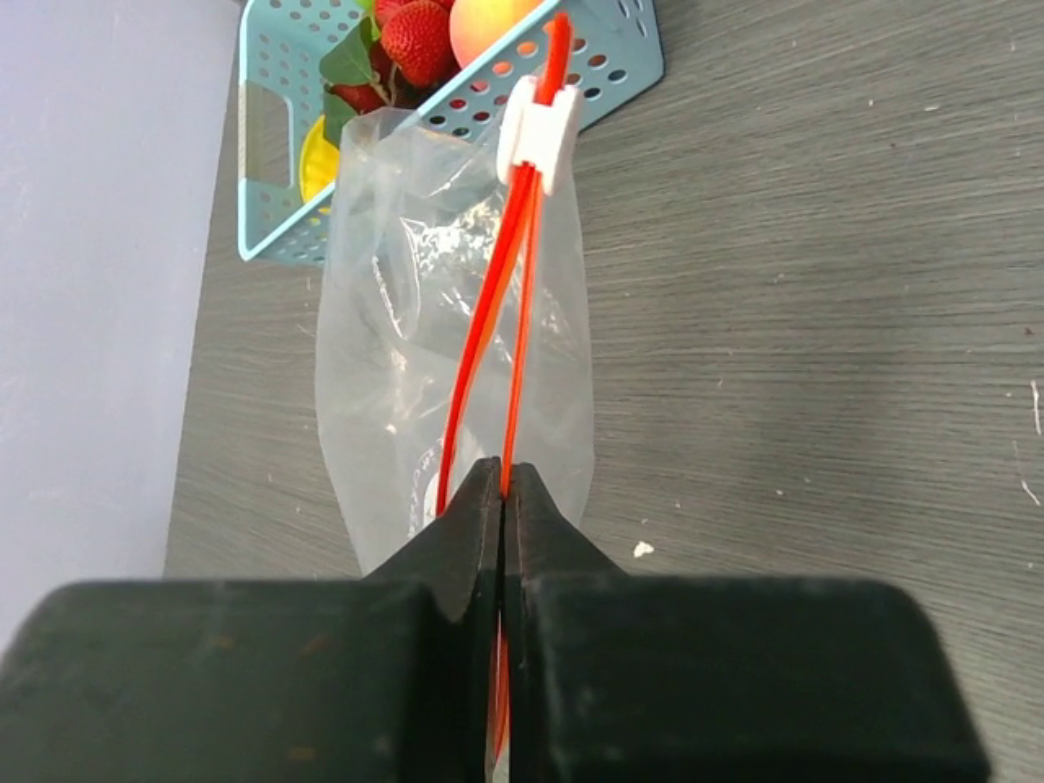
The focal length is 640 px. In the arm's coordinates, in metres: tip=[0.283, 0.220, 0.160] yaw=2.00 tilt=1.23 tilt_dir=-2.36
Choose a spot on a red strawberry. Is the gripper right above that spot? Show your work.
Red strawberry: pixel (415, 36)
Spot straight below the gripper: (765, 500)
Error right in the picture ~ -0.122 m
Error up in the picture ~ 0.234 m
Picture right, in the arm's axes = (cos(yaw), sin(yaw)) = (cos(2.00), sin(2.00)) = (-0.416, 0.909)
Picture up, in the arm's axes = (-sin(yaw), cos(yaw)) = (-0.909, -0.416)
Move = error right * picture right + error up * picture up = -0.122 * (-0.416, 0.909) + 0.234 * (-0.909, -0.416) = (-0.162, -0.208) m
New position = tip + move = (0.283, 0.220) + (-0.162, -0.208) = (0.121, 0.012) m
Distance to move = sqrt((-0.162)**2 + (-0.208)**2) = 0.264 m
Lined up (within 0.02 m)? 0.264 >= 0.02, so no
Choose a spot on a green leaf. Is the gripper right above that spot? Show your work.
Green leaf: pixel (346, 64)
Spot straight below the gripper: (765, 500)
Error right in the picture ~ -0.163 m
Error up in the picture ~ 0.234 m
Picture right, in the arm's axes = (cos(yaw), sin(yaw)) = (cos(2.00), sin(2.00)) = (-0.416, 0.909)
Picture up, in the arm's axes = (-sin(yaw), cos(yaw)) = (-0.909, -0.416)
Move = error right * picture right + error up * picture up = -0.163 * (-0.416, 0.909) + 0.234 * (-0.909, -0.416) = (-0.145, -0.246) m
New position = tip + move = (0.283, 0.220) + (-0.145, -0.246) = (0.138, -0.026) m
Distance to move = sqrt((-0.145)**2 + (-0.246)**2) = 0.286 m
Lined up (within 0.02 m)? 0.286 >= 0.02, so no
